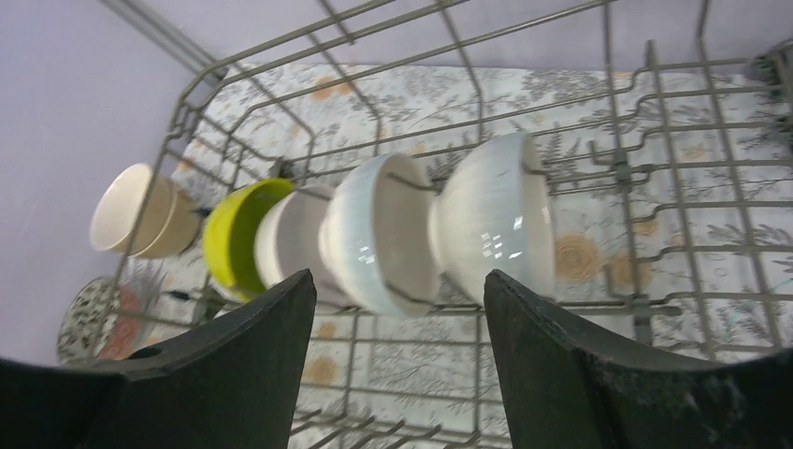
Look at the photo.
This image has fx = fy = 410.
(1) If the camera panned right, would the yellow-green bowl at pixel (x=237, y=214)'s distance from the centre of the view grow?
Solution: yes
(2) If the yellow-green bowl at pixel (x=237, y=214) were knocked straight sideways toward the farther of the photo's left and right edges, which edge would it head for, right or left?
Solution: right
